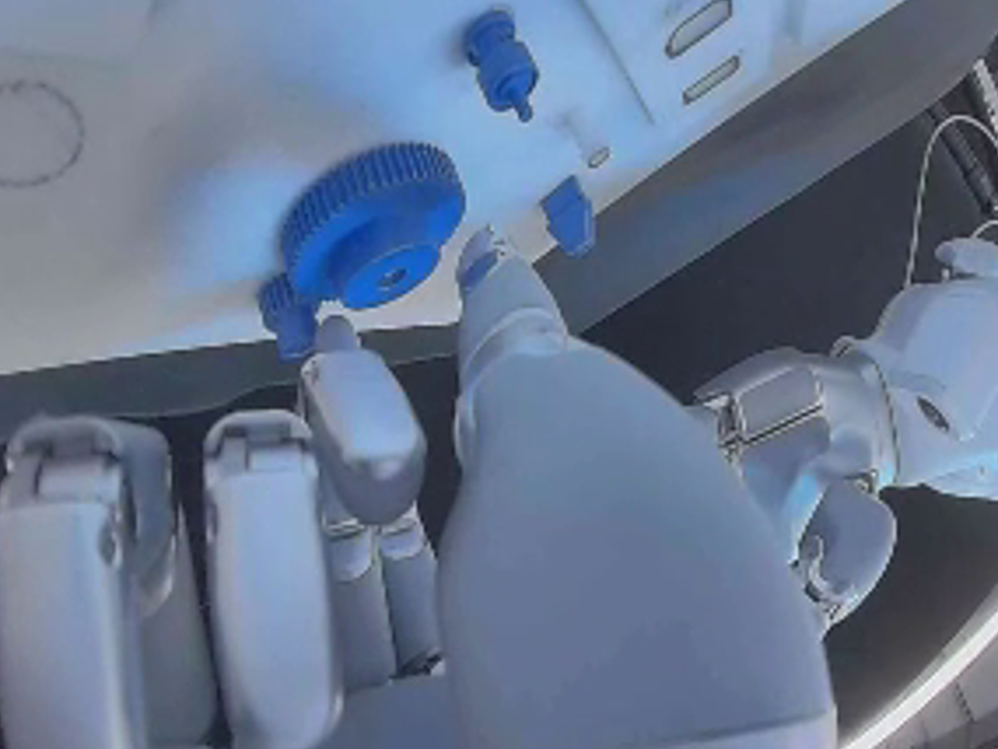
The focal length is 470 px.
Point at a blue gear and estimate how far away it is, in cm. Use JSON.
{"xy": [372, 225], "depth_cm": 13.1}
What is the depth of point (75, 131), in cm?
6.5
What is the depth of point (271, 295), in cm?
15.3
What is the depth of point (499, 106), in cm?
10.6
